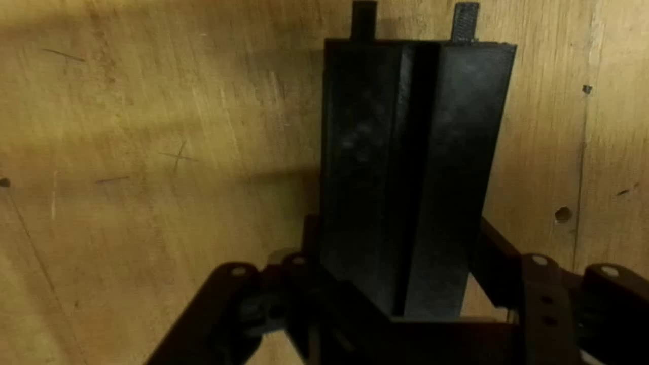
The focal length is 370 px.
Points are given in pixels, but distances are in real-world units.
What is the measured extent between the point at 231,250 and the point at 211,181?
4.2 cm

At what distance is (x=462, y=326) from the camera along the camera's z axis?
93mm

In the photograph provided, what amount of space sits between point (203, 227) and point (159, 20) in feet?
0.35

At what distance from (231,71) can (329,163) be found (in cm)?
8.0

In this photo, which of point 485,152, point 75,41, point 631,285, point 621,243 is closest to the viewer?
point 631,285

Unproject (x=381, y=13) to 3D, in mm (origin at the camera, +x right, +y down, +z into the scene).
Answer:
(26, -80, 175)

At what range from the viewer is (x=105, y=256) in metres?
0.21

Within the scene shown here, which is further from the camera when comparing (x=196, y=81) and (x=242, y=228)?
(x=242, y=228)

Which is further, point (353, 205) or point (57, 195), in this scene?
point (57, 195)

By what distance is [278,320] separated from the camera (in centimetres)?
11.7

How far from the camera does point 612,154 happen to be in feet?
0.66

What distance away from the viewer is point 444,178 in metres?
0.14

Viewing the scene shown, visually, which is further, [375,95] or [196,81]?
[196,81]

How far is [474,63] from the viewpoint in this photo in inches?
4.88

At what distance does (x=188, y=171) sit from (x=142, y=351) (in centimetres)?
12.2

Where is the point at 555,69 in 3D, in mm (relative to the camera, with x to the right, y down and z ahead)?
(115, -58, 186)

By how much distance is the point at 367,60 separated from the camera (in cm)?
12.3

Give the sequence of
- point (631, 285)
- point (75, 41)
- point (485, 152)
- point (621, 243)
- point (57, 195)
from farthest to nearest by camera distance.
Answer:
point (621, 243), point (57, 195), point (75, 41), point (485, 152), point (631, 285)

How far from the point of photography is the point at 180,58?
0.582 ft

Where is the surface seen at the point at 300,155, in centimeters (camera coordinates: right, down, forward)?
(-1.3, -1.5, 19.5)

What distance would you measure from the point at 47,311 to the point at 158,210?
0.317 feet

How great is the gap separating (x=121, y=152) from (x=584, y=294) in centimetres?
20.6

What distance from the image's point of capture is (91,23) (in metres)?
0.17
